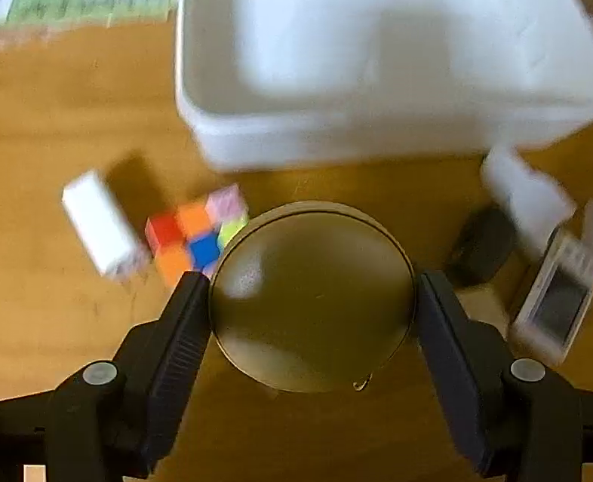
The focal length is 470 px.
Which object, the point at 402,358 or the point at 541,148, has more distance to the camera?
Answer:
the point at 541,148
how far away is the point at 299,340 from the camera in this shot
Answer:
10.8 centimeters
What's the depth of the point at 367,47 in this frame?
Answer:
35.2 centimeters
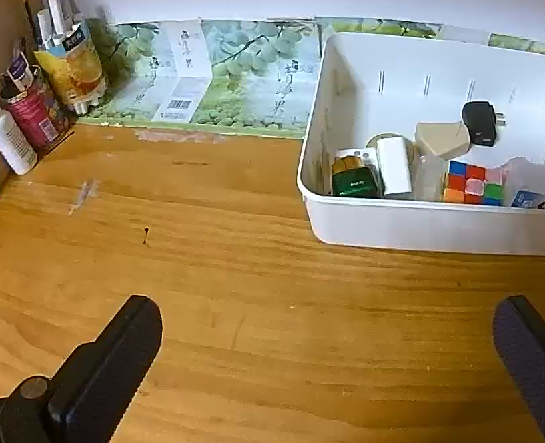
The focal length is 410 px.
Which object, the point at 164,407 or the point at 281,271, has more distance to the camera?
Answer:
the point at 281,271
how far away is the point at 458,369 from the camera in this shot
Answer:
30.7 centimeters
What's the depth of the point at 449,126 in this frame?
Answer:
41.9 centimeters
